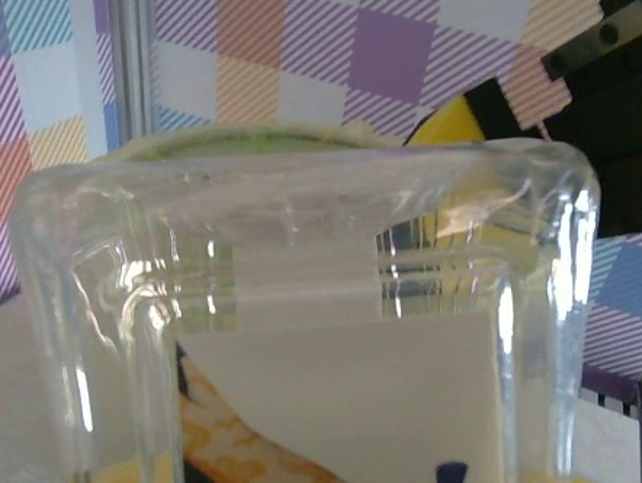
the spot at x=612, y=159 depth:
0.17 meters
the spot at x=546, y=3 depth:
0.56 meters
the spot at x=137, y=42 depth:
0.74 meters
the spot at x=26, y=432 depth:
0.51 meters
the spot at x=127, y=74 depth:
0.76 meters
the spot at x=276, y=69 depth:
0.71 meters
